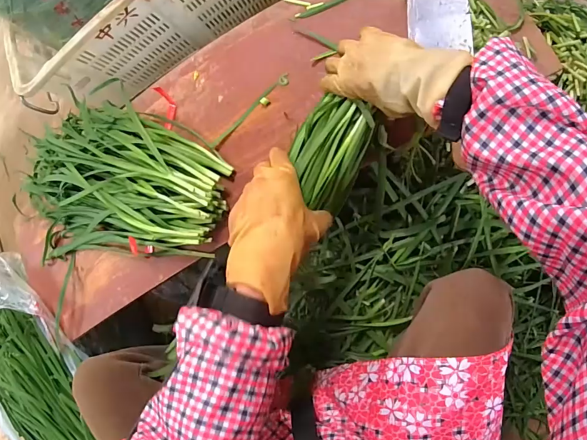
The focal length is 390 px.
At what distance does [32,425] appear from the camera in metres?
0.600

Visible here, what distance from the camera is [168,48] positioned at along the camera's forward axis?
2.641ft

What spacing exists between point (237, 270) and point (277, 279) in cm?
4.2

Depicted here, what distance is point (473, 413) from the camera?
12.11 inches

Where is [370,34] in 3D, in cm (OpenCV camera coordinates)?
(8.1, -20.3, 37.5)

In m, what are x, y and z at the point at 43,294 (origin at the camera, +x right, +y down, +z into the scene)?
(-0.448, 0.116, 0.573)

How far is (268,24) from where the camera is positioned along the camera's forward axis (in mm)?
494

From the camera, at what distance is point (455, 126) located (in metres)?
0.288

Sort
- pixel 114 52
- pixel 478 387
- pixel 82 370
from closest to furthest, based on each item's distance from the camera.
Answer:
pixel 478 387 → pixel 82 370 → pixel 114 52

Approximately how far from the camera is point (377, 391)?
14.62 inches

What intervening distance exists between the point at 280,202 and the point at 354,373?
0.227m

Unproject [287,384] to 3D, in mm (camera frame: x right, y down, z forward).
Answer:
(-9, 249, 546)

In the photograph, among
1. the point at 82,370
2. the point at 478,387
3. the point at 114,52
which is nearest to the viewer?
the point at 478,387

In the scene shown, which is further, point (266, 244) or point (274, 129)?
point (274, 129)

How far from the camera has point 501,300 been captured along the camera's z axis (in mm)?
324

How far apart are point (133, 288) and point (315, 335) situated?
0.292 m

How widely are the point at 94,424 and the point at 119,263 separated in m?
0.236

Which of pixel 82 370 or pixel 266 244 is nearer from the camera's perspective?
pixel 266 244

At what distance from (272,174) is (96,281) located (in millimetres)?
352

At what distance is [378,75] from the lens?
13.51 inches

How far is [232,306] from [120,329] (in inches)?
22.05

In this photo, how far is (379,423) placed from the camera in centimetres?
34.5

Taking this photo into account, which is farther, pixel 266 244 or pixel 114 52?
pixel 114 52
